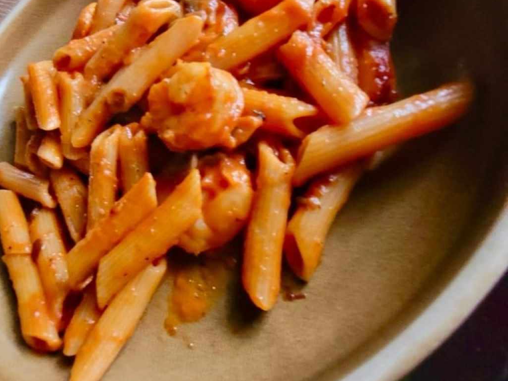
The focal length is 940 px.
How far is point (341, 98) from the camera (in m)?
0.279
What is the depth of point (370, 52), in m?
0.300
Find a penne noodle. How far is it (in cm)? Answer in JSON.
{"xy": [381, 129], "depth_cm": 27.3}
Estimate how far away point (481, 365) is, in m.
0.306
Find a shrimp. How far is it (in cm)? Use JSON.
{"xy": [196, 109], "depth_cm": 27.6}
